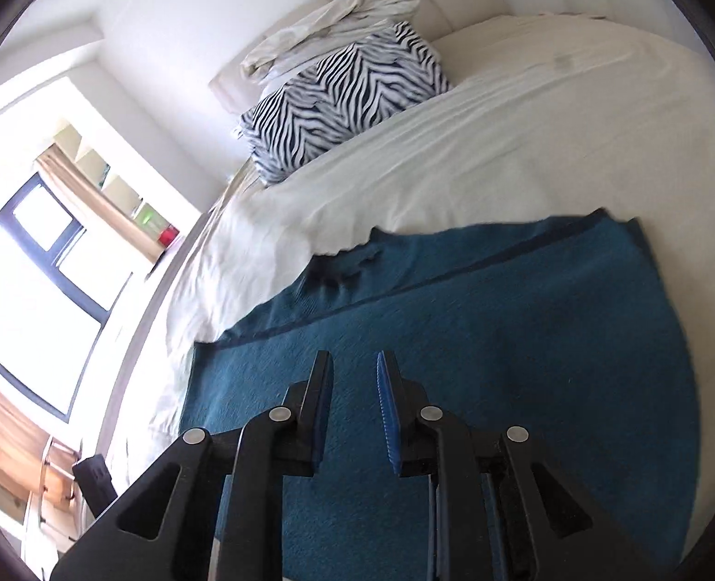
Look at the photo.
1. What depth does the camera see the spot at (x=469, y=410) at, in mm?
About 140 mm from the camera.
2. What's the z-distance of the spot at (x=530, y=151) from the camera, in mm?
Looks like 240 mm.
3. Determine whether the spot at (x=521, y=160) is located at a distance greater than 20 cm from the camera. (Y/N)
Y
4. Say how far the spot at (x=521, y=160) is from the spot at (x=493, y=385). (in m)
Estimated: 0.235 m.
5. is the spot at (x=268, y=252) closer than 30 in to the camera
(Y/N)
Y
